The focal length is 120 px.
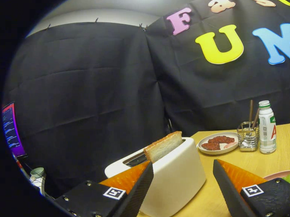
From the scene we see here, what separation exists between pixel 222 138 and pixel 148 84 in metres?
0.648

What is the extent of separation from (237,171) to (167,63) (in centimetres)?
88.1

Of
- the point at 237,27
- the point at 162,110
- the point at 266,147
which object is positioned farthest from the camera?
the point at 162,110

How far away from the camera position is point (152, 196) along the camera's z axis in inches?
5.70

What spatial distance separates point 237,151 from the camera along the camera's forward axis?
12.58 inches

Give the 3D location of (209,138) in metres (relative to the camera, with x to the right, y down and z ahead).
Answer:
(0.297, 0.167, 0.497)

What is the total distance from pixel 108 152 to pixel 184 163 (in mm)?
588

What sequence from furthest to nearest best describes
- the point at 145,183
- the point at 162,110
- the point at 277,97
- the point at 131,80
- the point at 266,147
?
the point at 162,110, the point at 131,80, the point at 277,97, the point at 266,147, the point at 145,183

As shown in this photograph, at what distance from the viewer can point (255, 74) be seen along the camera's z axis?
411mm

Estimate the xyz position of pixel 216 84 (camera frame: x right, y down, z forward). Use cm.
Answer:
(40.7, -16.8, 60.5)

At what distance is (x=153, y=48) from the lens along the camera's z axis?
903 millimetres

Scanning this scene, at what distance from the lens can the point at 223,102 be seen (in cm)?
58.9

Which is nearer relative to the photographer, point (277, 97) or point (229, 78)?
point (277, 97)

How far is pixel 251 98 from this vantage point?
45.5 centimetres

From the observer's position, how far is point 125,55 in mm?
820

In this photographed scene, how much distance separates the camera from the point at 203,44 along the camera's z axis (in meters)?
0.609

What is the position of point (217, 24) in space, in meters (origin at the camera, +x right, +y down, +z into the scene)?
(0.392, -0.647, 0.490)

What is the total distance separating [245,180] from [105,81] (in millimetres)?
799

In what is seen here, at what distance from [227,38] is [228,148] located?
70.3cm

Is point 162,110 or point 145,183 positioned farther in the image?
point 162,110

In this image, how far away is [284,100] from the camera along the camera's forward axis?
0.293m

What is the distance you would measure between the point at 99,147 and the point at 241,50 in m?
1.036

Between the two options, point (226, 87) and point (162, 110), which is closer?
point (226, 87)
